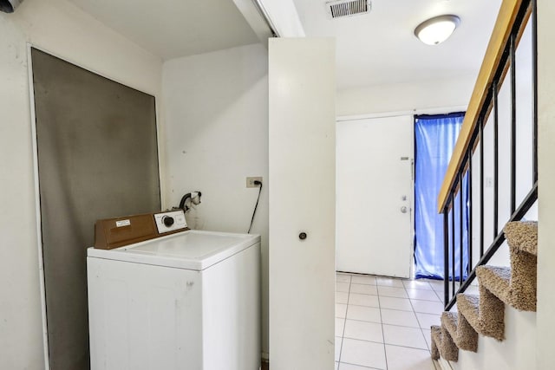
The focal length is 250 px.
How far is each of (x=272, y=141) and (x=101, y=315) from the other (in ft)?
4.33

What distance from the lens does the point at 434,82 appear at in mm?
3109

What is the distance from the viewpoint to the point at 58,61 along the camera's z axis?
1425 millimetres

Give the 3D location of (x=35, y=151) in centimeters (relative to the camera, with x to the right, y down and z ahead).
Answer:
(-130, -18, 133)

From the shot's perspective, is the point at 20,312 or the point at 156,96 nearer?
the point at 20,312

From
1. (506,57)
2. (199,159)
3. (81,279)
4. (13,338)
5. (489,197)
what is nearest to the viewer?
(506,57)

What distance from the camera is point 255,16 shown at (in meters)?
1.34

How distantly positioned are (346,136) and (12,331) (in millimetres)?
3439

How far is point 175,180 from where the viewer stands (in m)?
2.11

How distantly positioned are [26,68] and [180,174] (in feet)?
3.53

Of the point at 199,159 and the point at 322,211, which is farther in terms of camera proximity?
the point at 199,159

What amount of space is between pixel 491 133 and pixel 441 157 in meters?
0.52

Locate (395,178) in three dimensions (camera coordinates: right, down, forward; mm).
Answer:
(1527, -79, 3229)

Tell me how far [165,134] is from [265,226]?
1170 millimetres

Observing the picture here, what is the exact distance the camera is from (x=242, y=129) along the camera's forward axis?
191 cm

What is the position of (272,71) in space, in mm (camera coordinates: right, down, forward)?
(-28, -657, 1438)

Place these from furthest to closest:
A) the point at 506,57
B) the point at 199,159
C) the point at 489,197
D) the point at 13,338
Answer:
the point at 489,197 → the point at 199,159 → the point at 13,338 → the point at 506,57

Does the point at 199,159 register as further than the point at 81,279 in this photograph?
Yes

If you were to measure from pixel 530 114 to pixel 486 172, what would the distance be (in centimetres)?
80

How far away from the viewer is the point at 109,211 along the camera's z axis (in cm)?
168

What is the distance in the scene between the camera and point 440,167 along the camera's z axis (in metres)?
3.08

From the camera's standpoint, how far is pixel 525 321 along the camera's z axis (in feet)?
2.71

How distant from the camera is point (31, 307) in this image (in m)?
1.32
